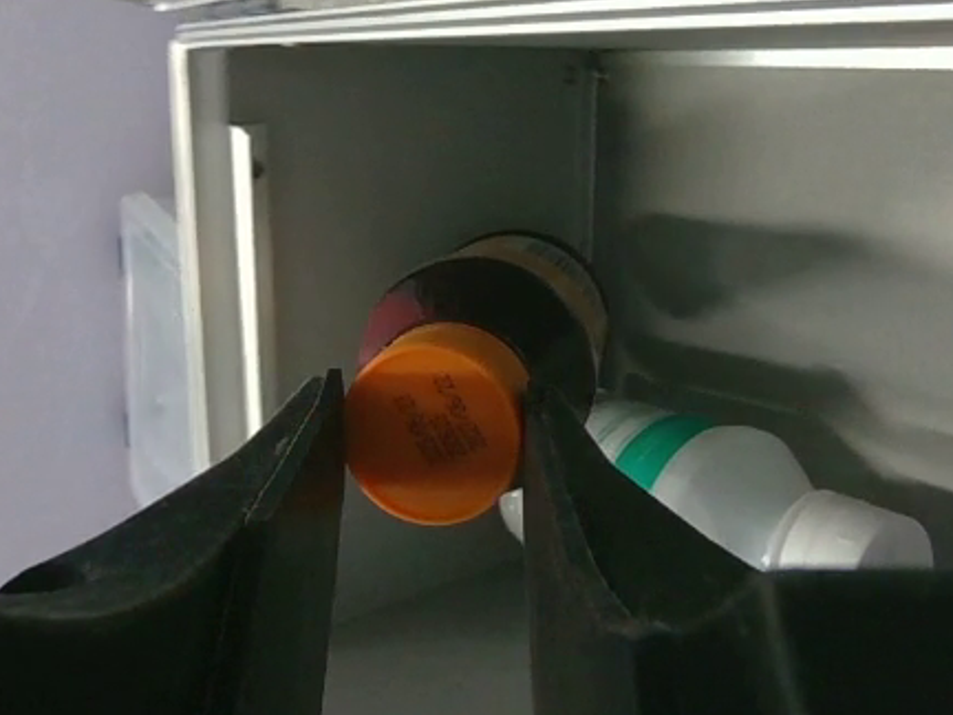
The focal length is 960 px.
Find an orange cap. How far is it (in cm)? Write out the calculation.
Pixel: (433, 396)
Edges: (423, 524), (444, 322)
Apparent size = sqrt((444 - 423)**2 + (524 - 322)**2) = 203 px
Physical size ~ 3.1 cm
Depth = focal length * physical size / apparent size = 960 * 3.1 / 203 = 14.7 cm
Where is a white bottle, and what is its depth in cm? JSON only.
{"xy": [720, 471], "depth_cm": 20.0}
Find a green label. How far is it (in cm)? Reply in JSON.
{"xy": [667, 433], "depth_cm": 21.6}
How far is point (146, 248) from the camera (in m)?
0.52
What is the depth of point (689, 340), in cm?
25.2
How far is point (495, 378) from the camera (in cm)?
14.4
